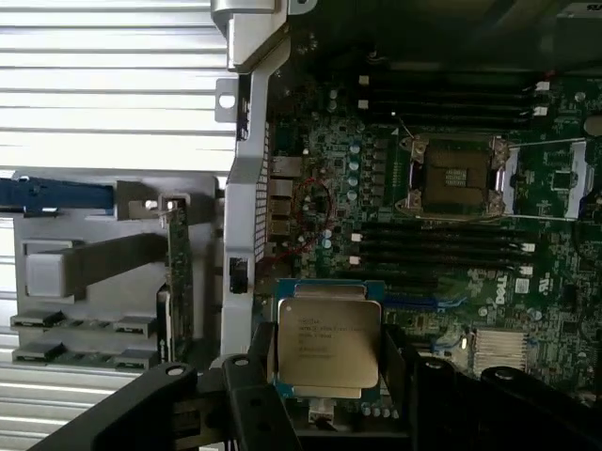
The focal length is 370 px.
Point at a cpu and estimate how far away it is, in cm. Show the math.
Position in the image: (326, 342)
Opposite edges: (325, 393), (329, 280)
Size in pixels = sqrt((329 - 325)^2 + (393 - 280)^2) = 113 px
Real size ≈ 4.2 cm
Distance from the camera = focal length * real size / size in pixels = 370 * 4.2 / 113 = 13.8 cm
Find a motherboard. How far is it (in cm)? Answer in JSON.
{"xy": [564, 272], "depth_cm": 33.5}
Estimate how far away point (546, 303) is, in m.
0.34
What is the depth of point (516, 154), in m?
0.33
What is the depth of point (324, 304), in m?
0.14
